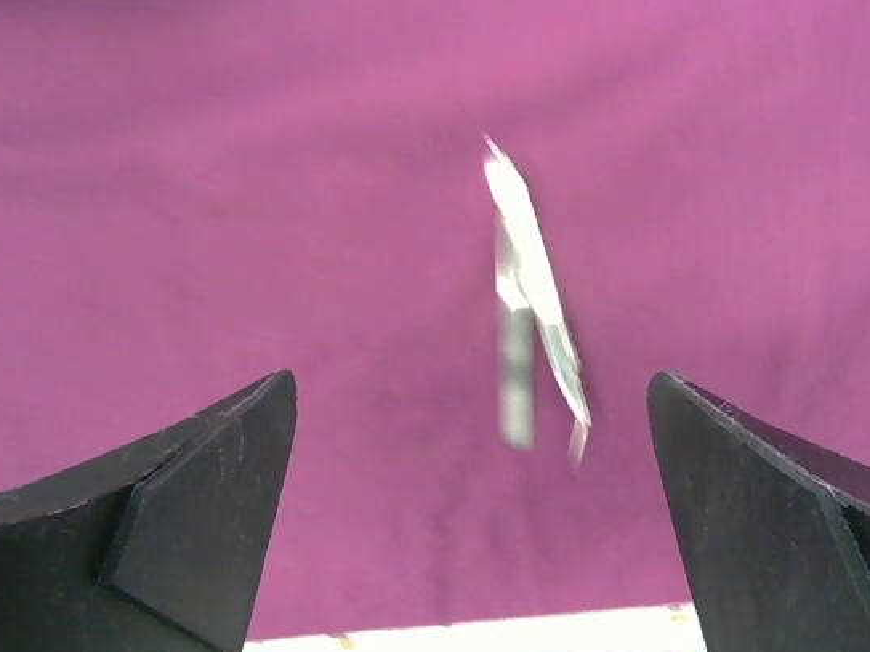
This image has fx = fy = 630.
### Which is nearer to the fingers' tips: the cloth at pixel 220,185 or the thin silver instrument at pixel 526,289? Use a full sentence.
In the comparison of the cloth at pixel 220,185 and the thin silver instrument at pixel 526,289, the gripper's nearest is the thin silver instrument.

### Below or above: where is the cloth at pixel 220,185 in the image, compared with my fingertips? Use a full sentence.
In the image, the cloth at pixel 220,185 is above the fingertips.

